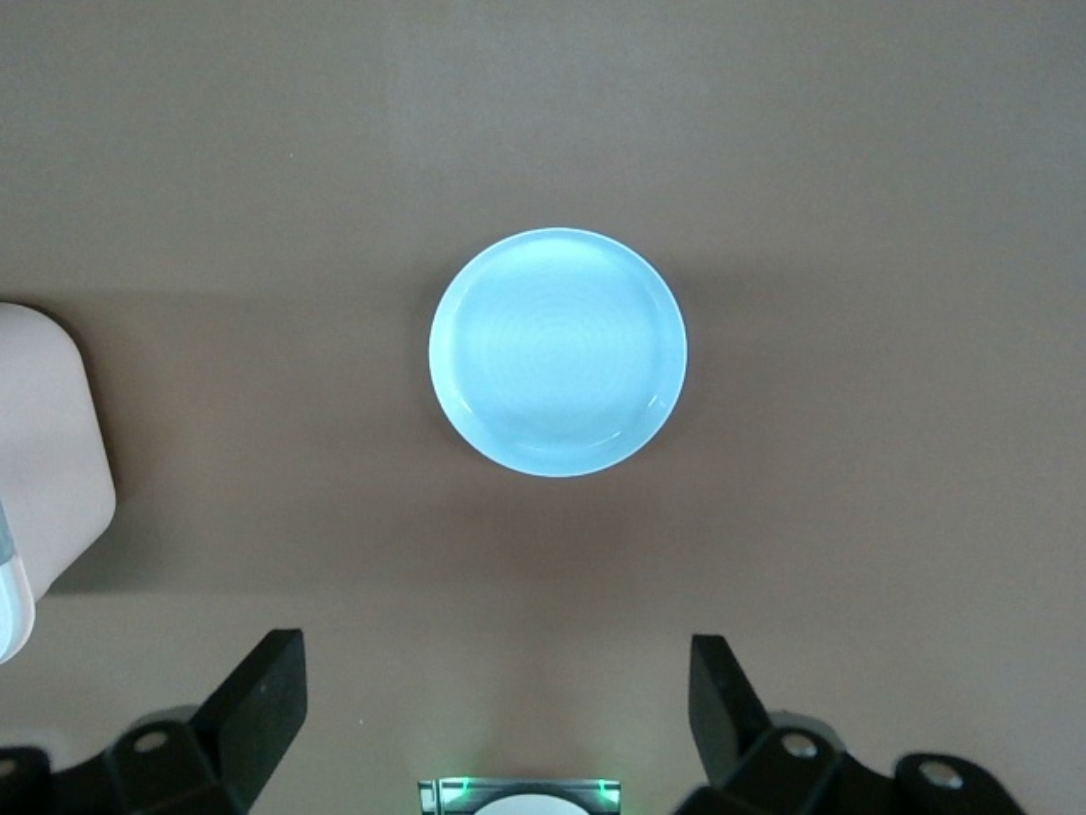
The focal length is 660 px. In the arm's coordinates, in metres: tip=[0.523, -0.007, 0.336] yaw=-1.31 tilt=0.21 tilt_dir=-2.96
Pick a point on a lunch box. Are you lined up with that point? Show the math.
Lunch box: pixel (43, 459)
Spot straight below the gripper: (535, 345)
Gap right in the image ~ -0.320 m
Gap up in the image ~ -0.055 m
Image right, in the arm's axes = (cos(yaw), sin(yaw)) = (cos(-1.31), sin(-1.31)) = (0.258, -0.966)
Image up, in the arm's axes = (-sin(yaw), cos(yaw)) = (0.966, 0.258)
Move = gap right * image right + gap up * image up = -0.320 * (0.258, -0.966) + (-0.055) * (0.966, 0.258) = (-0.136, 0.295) m
New position = tip + move = (0.523, -0.007) + (-0.136, 0.295) = (0.387, 0.288) m
Length of the move = sqrt((-0.136)**2 + 0.295**2) = 0.325 m
Lined up (within 0.02 m)? 0.325 >= 0.02, so no
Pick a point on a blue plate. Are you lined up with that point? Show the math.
Blue plate: pixel (559, 354)
Spot straight below the gripper: (535, 345)
Gap right in the image ~ 0.018 m
Gap up in the image ~ -0.007 m
Image right, in the arm's axes = (cos(yaw), sin(yaw)) = (cos(-1.31), sin(-1.31)) = (0.258, -0.966)
Image up, in the arm's axes = (-sin(yaw), cos(yaw)) = (0.966, 0.258)
Move = gap right * image right + gap up * image up = 0.018 * (0.258, -0.966) + (-0.007) * (0.966, 0.258) = (-0.002, -0.019) m
New position = tip + move = (0.523, -0.007) + (-0.002, -0.019) = (0.521, -0.026) m
Length of the move = sqrt((-0.002)**2 + (-0.019)**2) = 0.019 m
Lined up (within 0.02 m)? 0.019 < 0.02, so yes
